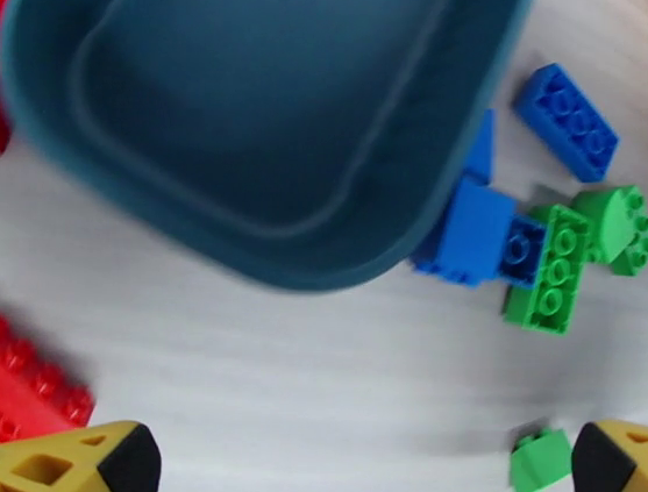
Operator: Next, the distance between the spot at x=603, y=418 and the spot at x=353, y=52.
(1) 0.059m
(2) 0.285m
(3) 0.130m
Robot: (2) 0.285m
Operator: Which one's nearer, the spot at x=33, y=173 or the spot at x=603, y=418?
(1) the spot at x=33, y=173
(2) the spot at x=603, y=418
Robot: (1) the spot at x=33, y=173
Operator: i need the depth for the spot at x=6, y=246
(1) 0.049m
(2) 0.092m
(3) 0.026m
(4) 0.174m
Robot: (4) 0.174m
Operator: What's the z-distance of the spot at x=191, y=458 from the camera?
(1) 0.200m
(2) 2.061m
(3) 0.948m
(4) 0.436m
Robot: (1) 0.200m
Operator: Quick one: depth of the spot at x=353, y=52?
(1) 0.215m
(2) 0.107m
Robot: (1) 0.215m
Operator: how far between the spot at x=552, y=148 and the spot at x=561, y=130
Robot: 0.019m
